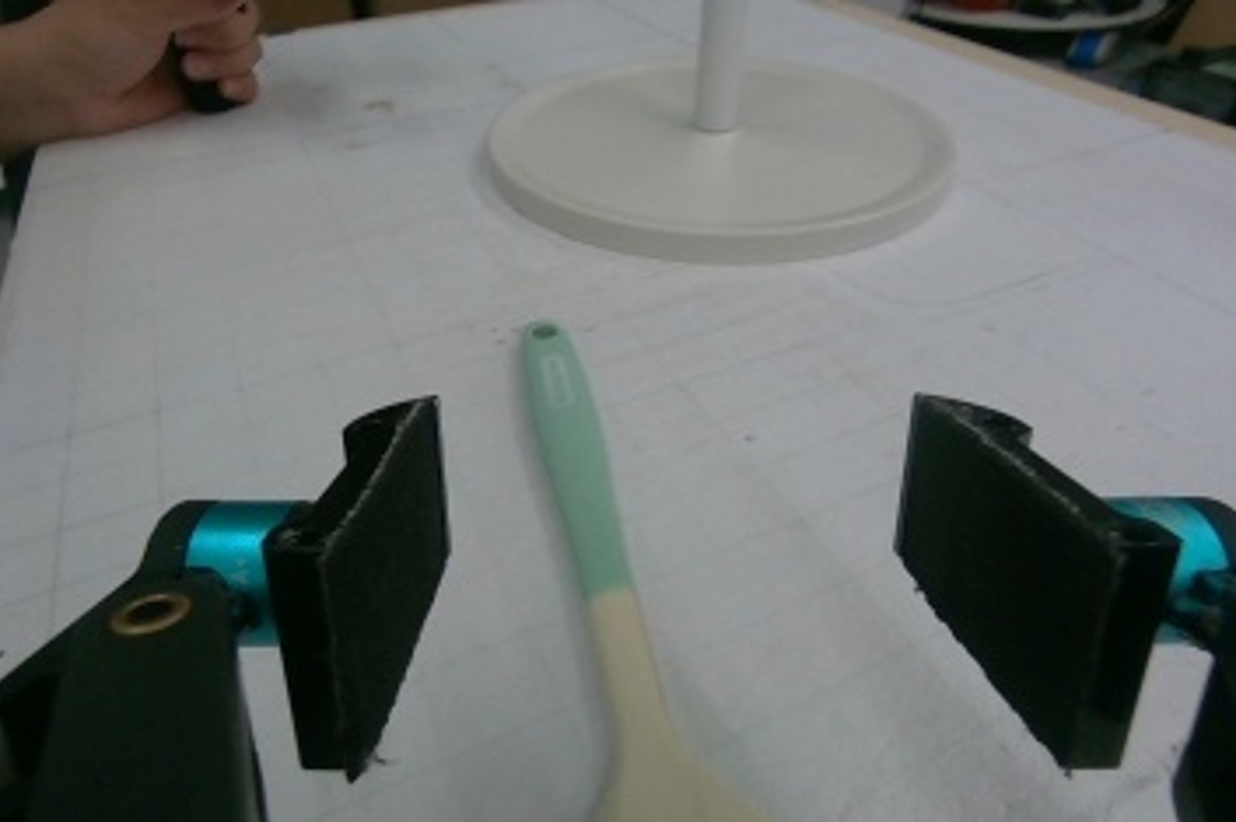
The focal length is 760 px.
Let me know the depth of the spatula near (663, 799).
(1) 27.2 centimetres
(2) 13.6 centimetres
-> (2) 13.6 centimetres
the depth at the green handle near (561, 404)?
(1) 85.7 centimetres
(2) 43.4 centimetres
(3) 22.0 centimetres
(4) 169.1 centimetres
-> (3) 22.0 centimetres
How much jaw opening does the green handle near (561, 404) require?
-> 1.6 centimetres
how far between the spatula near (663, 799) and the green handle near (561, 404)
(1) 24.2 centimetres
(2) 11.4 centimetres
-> (2) 11.4 centimetres
